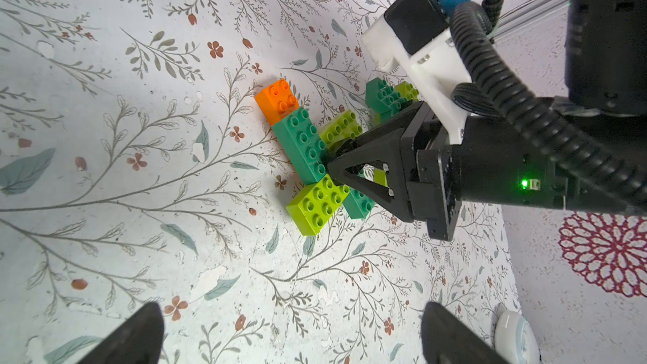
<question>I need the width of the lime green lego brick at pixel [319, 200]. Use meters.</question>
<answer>0.034</answer>
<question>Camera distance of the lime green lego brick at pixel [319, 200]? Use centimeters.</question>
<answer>23.6</answer>
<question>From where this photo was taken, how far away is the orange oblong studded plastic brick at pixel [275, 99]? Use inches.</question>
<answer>9.7</answer>
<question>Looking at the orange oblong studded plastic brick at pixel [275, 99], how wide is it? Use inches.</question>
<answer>1.2</answer>
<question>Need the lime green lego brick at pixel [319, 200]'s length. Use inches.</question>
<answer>2.0</answer>
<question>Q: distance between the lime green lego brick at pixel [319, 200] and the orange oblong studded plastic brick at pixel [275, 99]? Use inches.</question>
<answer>3.7</answer>
